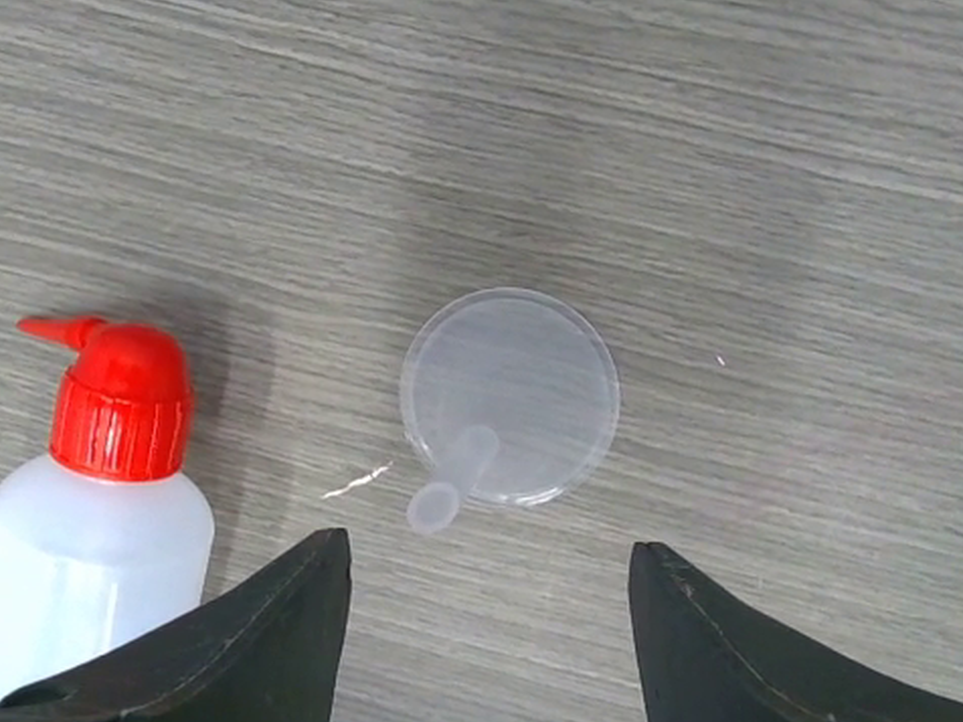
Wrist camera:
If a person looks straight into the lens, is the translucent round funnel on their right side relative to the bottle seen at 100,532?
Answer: no
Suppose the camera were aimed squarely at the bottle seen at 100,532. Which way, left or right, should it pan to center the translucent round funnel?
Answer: right
